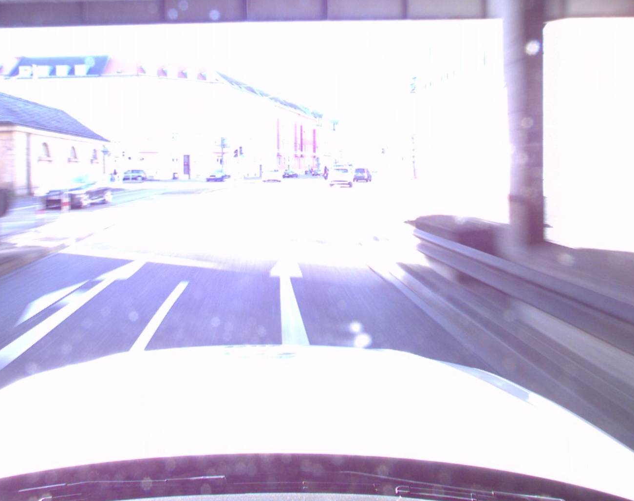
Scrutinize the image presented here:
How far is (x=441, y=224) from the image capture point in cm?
634

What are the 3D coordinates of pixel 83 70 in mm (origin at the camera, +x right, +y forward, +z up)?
(-33798, 61217, 25359)

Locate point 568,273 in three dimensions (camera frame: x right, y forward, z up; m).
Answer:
(1.85, 3.93, -0.13)

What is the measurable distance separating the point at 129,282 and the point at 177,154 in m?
66.1

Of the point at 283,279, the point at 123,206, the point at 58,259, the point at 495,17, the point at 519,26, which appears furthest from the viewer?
the point at 123,206

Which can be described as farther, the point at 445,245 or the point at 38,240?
the point at 38,240

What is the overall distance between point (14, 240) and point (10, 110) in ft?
59.0

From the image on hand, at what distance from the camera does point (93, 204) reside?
18.3 metres

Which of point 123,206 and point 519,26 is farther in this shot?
point 123,206

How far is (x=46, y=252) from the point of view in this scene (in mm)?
8399

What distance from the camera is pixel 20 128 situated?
21.0 metres

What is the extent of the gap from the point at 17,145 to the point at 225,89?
2116 inches

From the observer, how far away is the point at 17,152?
21229 millimetres

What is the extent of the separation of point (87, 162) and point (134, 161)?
114ft

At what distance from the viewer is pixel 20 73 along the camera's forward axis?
2361 inches

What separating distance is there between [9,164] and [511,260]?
23.9 m

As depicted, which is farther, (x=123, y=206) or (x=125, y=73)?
(x=125, y=73)

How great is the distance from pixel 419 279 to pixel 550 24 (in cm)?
312

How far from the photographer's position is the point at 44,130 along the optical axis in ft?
78.2

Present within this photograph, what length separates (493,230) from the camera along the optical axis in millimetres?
5433

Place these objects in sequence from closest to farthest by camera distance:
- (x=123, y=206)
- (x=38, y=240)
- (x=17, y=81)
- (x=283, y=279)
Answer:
1. (x=283, y=279)
2. (x=38, y=240)
3. (x=123, y=206)
4. (x=17, y=81)

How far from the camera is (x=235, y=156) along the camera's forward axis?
7643cm

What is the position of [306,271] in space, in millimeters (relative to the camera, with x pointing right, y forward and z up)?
(-197, 7004, -264)
